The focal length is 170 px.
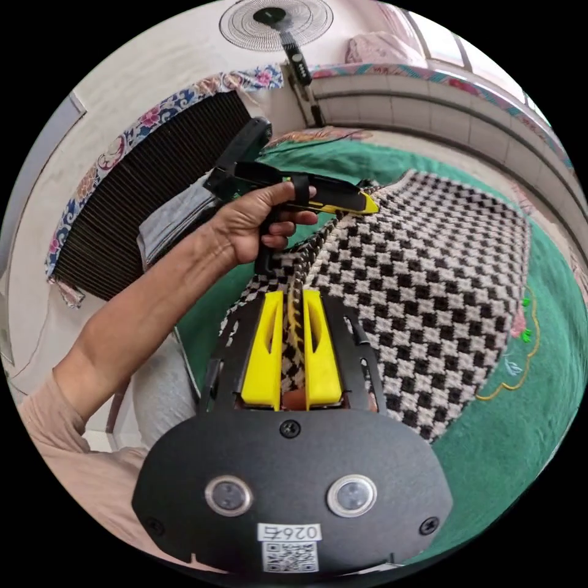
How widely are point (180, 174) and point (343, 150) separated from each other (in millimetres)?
939

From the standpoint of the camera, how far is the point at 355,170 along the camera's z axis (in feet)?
1.674

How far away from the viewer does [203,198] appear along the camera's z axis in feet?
2.137

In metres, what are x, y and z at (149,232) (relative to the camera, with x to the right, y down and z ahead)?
(-0.719, -0.323, 0.629)

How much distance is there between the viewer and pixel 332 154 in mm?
598

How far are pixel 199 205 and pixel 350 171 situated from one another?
2.110 ft

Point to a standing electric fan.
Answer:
(275, 21)

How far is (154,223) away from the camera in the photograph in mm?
639

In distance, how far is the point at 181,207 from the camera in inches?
26.20

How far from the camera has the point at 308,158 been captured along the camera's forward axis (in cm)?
62.3

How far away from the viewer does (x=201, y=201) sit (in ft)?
2.120

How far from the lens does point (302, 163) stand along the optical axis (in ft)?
2.043

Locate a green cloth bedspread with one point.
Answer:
(520, 429)

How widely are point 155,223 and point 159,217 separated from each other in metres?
0.042

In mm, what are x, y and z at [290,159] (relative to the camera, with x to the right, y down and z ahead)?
(-29, -652, 662)
